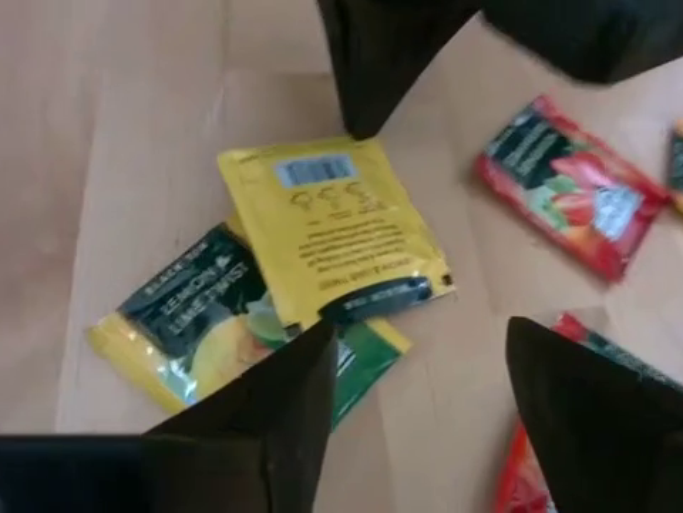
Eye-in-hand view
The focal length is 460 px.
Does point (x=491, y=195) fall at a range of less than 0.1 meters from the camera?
No.

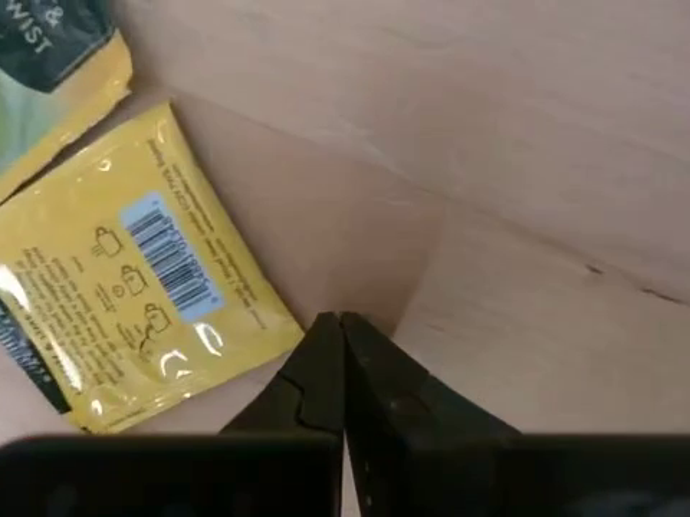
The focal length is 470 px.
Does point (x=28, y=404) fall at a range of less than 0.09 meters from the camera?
No.

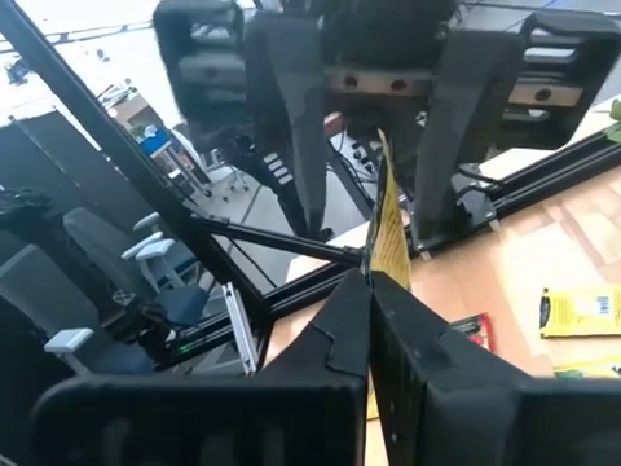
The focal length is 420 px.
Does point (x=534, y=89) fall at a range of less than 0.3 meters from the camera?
Yes.

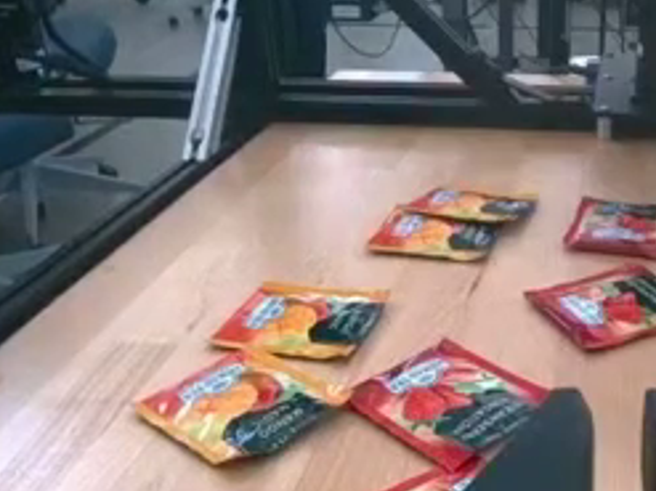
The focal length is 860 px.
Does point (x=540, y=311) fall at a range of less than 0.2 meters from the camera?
No.

